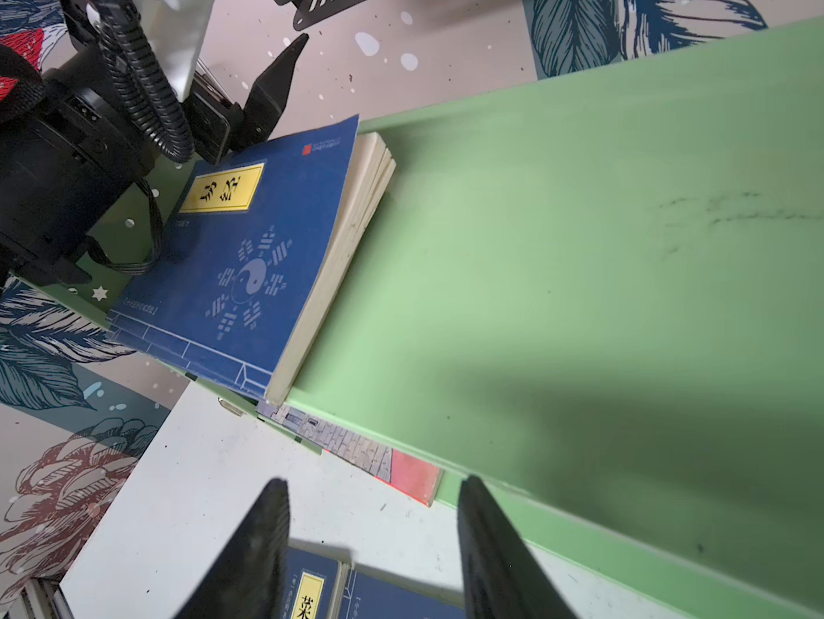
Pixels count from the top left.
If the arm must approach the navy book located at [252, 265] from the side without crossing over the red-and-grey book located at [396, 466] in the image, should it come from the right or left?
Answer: left
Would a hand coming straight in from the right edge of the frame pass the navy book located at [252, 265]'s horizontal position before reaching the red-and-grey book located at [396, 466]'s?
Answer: no
